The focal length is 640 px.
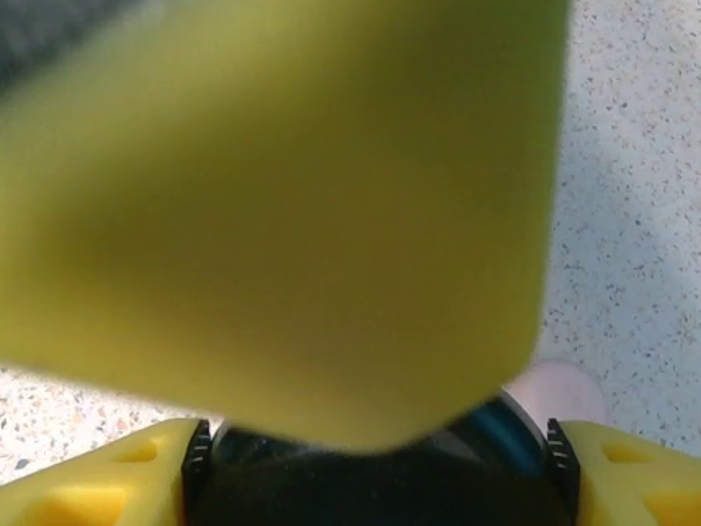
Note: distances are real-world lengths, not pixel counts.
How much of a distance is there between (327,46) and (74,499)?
0.187 feet

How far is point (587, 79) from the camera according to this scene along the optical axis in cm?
39.2

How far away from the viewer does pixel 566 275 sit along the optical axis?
34.5 centimetres

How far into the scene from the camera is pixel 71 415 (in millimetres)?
282

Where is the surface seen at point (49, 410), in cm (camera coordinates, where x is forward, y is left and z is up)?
(28.1, 12.8, -6.3)

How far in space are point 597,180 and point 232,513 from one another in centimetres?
34.2

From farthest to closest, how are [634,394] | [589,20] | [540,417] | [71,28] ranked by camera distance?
[589,20], [634,394], [540,417], [71,28]

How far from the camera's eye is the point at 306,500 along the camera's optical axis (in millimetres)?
73

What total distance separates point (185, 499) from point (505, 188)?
0.171 ft

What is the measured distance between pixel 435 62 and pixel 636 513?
49mm

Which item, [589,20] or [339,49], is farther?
[589,20]

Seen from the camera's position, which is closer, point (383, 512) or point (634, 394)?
point (383, 512)

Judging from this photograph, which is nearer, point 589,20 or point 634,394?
point 634,394

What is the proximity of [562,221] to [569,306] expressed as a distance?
0.162 ft

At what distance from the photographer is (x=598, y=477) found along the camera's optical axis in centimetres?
7.2

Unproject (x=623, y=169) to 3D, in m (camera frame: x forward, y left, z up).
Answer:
(0.375, -0.164, 0.056)

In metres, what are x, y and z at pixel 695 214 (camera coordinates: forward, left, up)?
(0.373, -0.207, 0.029)

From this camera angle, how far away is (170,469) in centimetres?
7.7

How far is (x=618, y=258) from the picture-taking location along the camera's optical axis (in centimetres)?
35.4

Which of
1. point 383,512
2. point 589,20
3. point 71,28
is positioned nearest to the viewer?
point 71,28

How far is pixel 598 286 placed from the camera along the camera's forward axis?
0.347m

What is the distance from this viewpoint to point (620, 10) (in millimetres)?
416

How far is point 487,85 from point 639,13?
0.440m
